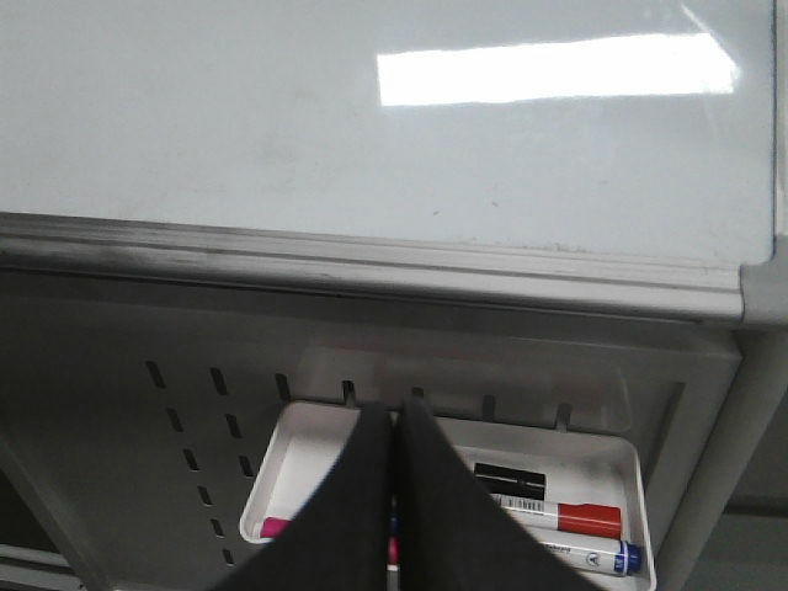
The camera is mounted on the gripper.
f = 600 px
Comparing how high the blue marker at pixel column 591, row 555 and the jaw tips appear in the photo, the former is lower.
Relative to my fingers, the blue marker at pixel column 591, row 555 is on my right.
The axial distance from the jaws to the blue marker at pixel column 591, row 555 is 0.130 meters.
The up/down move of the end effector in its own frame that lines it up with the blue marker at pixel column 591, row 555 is 0.157 meters down.
